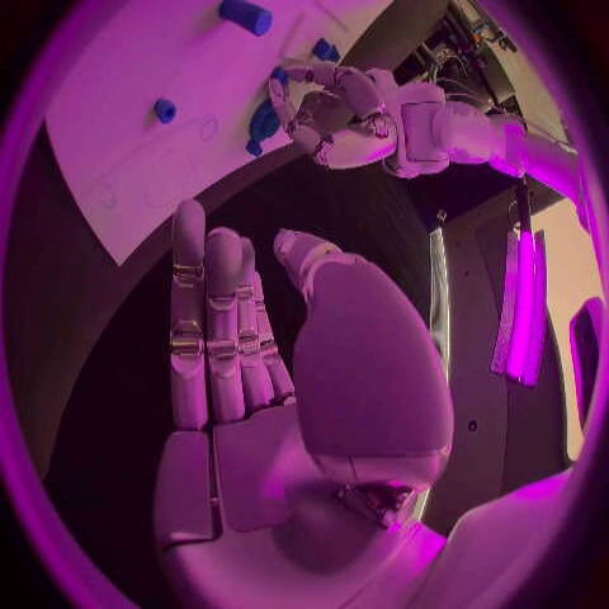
Please identify which of point (x=208, y=164) and point (x=279, y=188) is nearest the camera. Answer: point (x=208, y=164)
What is the depth value of point (x=165, y=155)? Answer: 4.3 inches
Tell me whether point (x=261, y=127) is closer to the camera than point (x=217, y=137). True or false? Answer: false
Which sits further from the lens, point (x=163, y=237) or point (x=193, y=160)? Answer: point (x=163, y=237)
Find the real distance, not the image one, between point (x=217, y=137) and point (x=208, y=164). Answer: 1.4 inches
How far from point (x=279, y=188) is point (x=193, y=160)? Answer: 12.1 inches
